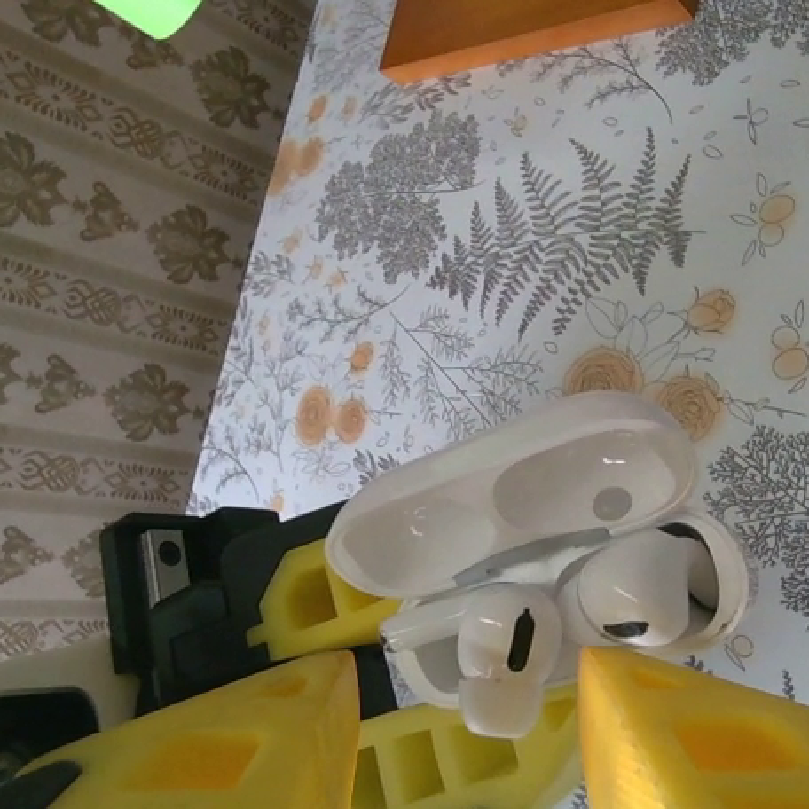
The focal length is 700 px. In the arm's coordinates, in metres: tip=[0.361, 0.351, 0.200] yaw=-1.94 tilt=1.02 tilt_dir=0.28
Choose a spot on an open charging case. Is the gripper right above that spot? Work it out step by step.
Open charging case: at (510, 481)
Going straight down, the gripper lands at: (526, 677)
Offset right in the picture ≈ 0.006 m, after correcting for the viewing angle (in raw pixels, the point is left of the landing spot)
Offset up in the picture ≈ 0.027 m
Picture right, in the arm's axes = (cos(yaw), sin(yaw)) = (cos(-1.94), sin(-1.94)) = (-0.361, -0.933)
Picture up, in the arm's axes = (-sin(yaw), cos(yaw)) = (0.933, -0.361)
Move = offset right · picture right + offset up · picture up = 0.006 · (-0.361, -0.933) + 0.027 · (0.933, -0.361) = (0.023, -0.015) m
New position = tip + move = (0.361, 0.351) + (0.023, -0.015) = (0.384, 0.336) m
Distance to move = √(0.023² + (-0.015)²) = 0.027 m
Lined up (within 0.02 m)? 0.027 ≥ 0.02, so no
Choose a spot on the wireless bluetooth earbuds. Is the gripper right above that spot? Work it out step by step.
Wireless bluetooth earbuds: at (510, 676)
Going straight down, the gripper lands at: (526, 677)
Offset right in the picture ≈ -0.003 m
Offset up in the picture ≈ 0.000 m
Picture right, in the arm's axes = (cos(yaw), sin(yaw)) = (cos(-1.94), sin(-1.94)) = (-0.361, -0.933)
Picture up, in the arm's axes = (-sin(yaw), cos(yaw)) = (0.933, -0.361)
Move = offset right · picture right + offset up · picture up = -0.003 · (-0.361, -0.933) + 0.000 · (0.933, -0.361) = (0.001, 0.003) m
New position = tip + move = (0.361, 0.351) + (0.001, 0.003) = (0.362, 0.354) m
Distance to move = √(0.001² + 0.003²) = 0.003 m
Lined up (within 0.02 m)? 0.003 < 0.02, so yes
